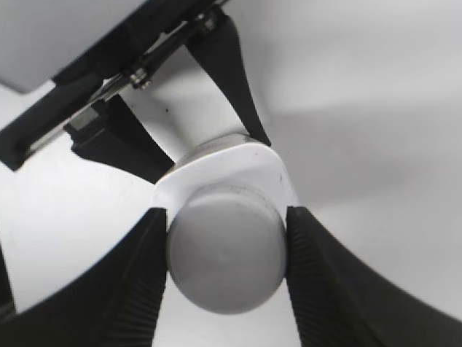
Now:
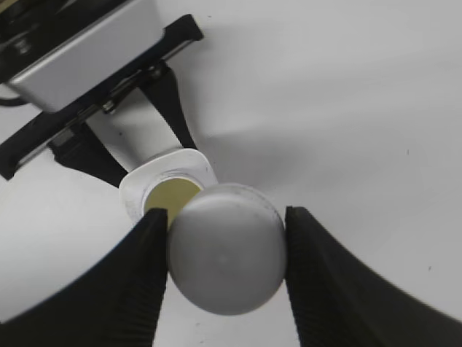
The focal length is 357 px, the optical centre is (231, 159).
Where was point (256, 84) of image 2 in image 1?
[354, 39]
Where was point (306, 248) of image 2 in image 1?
on the gripper
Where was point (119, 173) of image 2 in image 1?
[158, 167]
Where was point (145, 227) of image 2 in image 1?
on the gripper
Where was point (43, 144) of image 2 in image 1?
[59, 127]
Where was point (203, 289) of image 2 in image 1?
moved
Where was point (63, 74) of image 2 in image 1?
[29, 17]
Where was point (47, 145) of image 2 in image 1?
[64, 128]
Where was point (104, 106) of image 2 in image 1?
[133, 77]
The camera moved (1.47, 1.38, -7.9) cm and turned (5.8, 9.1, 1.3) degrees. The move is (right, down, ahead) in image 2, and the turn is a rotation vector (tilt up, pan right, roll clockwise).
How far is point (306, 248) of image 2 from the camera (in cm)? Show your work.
Match in image 1: it moves with the camera, so can't triangulate
Depth by eye ≈ 9.3 cm
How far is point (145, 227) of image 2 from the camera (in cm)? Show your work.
Match in image 1: it moves with the camera, so can't triangulate
Depth by eye ≈ 10.1 cm
